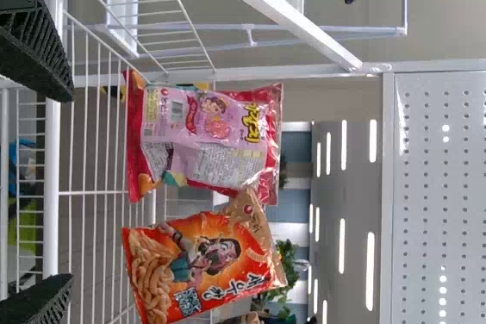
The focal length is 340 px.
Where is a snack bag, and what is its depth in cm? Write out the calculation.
Location: (197, 263)
Opposite edges: (131, 281), (271, 235)
Apparent span = sqrt((271 - 131)^2 + (281 - 235)^2) = 147 px
True span ≈ 20.1 cm
Depth = focal length * true span / apparent span = 340 * 20.1 / 147 = 46.5 cm
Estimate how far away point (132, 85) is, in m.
0.441
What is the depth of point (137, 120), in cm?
43.8
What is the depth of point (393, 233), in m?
0.472
